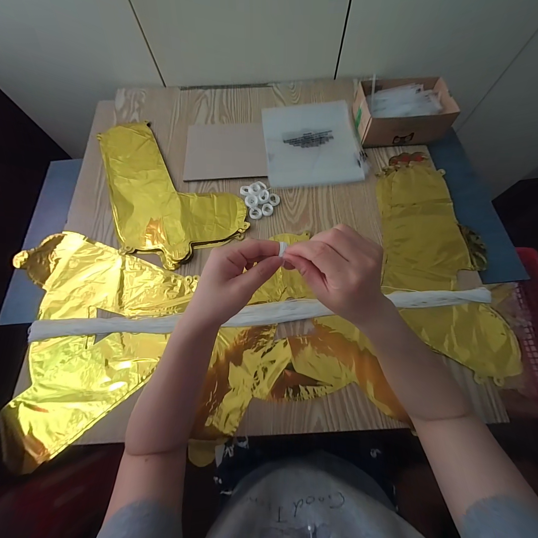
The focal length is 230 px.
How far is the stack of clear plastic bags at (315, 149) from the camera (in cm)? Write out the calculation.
Edge pixels: (266, 164), (365, 153)
Actual size ≈ 22.6 cm
Apparent size = √((365 − 266)² + (164 − 153)²) = 100 px
Distance = focal length × actual size / apparent size = 230 × 22.6 / 100 = 52.0 cm
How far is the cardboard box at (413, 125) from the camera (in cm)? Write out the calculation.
Edge pixels: (353, 114), (459, 109)
Actual size ≈ 23.7 cm
Apparent size = √((459 − 353)² + (114 − 109)²) = 106 px
Distance = focal length × actual size / apparent size = 230 × 23.7 / 106 = 51.4 cm
